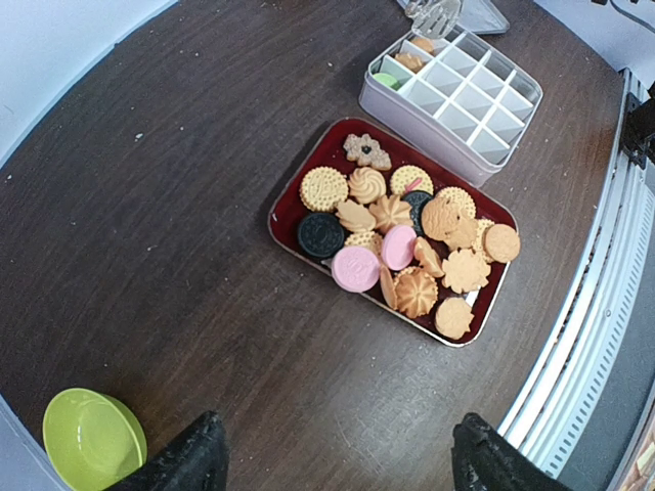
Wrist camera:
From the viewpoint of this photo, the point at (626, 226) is 40.0 centimeters away.
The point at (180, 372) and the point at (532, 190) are 45.7 centimeters apart.
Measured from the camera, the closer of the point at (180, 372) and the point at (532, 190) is the point at (180, 372).
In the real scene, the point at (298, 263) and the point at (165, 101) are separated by 26.3 centimeters, point to point.
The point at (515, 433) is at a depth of 31.8 centimeters.
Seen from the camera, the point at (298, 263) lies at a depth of 33.4 centimeters.
